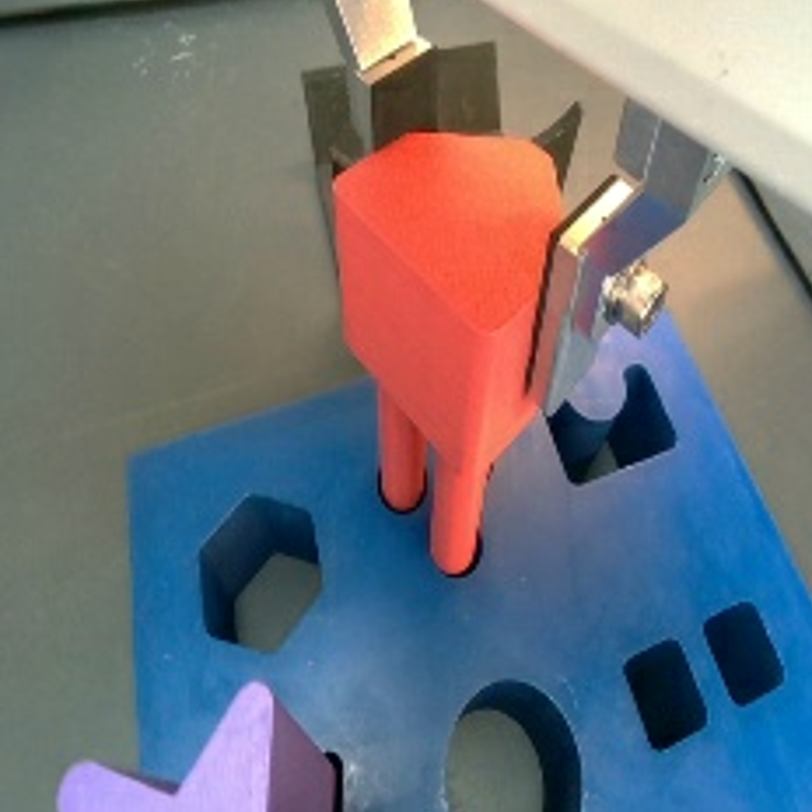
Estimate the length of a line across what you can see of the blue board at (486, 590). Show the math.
Real size ~ 23.5 cm
Edges: (133, 602), (798, 580)
Apparent size = sqrt((798 - 133)**2 + (602 - 580)**2) = 665 px
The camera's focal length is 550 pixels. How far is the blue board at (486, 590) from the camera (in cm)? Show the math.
Depth = focal length * real size / apparent size = 550 * 23.5 / 665 = 19.4 cm
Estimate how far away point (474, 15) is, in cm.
41.1
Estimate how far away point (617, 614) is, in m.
0.192
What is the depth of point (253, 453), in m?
0.204
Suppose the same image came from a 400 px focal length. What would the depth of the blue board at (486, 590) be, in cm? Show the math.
Depth = focal length * real size / apparent size = 400 * 23.5 / 665 = 14.1 cm
